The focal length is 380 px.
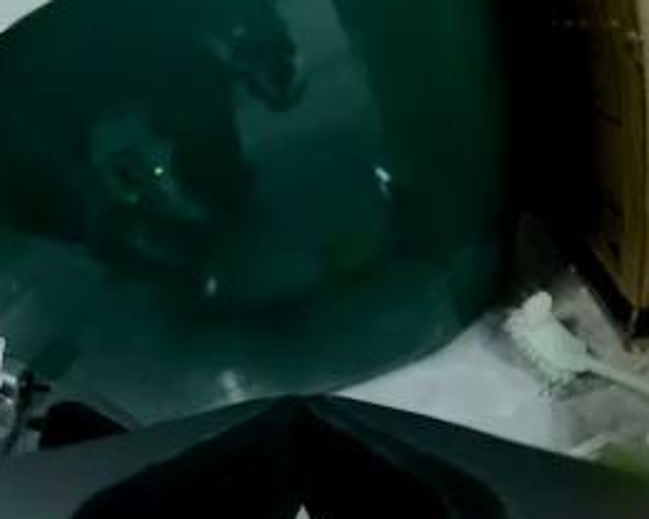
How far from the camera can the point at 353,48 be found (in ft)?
0.814

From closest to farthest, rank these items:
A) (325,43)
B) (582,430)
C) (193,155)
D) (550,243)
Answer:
(325,43), (193,155), (582,430), (550,243)

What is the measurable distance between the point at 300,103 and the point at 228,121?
56 millimetres

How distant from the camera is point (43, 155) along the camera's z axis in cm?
24.9

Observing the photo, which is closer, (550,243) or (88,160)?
(88,160)

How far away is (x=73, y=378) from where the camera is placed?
0.402 metres

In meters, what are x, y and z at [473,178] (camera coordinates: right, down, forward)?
(0.143, -0.075, 0.343)

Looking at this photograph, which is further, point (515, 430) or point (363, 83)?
point (515, 430)

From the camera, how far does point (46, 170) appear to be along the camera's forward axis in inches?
10.07

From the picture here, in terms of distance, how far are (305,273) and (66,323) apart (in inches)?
10.05

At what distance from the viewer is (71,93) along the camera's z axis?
0.227 metres

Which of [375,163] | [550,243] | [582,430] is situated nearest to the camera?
[375,163]

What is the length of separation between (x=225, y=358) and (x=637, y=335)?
1.536 feet

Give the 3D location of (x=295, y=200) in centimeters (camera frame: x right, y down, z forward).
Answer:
(-2.4, -4.8, 31.0)

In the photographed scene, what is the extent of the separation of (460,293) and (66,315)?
432mm

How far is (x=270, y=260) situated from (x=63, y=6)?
264 millimetres

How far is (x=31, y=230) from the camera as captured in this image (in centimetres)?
28.4

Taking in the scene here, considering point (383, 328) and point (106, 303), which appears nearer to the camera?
point (106, 303)

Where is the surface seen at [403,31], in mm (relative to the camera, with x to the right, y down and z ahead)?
(61, -170, 249)

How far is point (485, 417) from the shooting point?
404mm

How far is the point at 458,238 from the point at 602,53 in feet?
0.737

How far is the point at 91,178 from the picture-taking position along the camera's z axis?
10.45 inches

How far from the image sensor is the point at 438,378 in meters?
0.472
